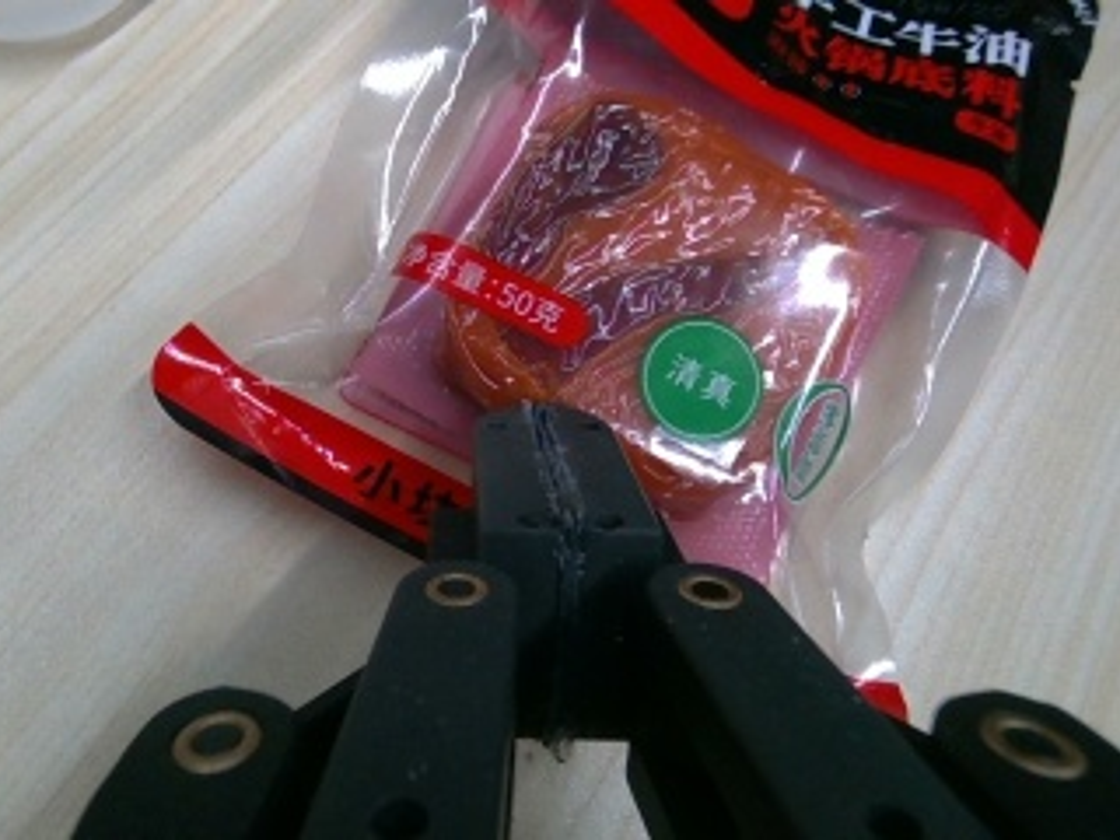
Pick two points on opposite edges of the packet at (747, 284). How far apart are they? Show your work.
True span ≈ 12.9 cm
Opposite edges: (330, 163), (988, 355)
Span in pixels = √((988 − 330)² + (355 − 163)²) = 685 px
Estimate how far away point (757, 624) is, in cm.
6.5
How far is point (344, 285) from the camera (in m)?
0.132
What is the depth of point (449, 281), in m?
0.114
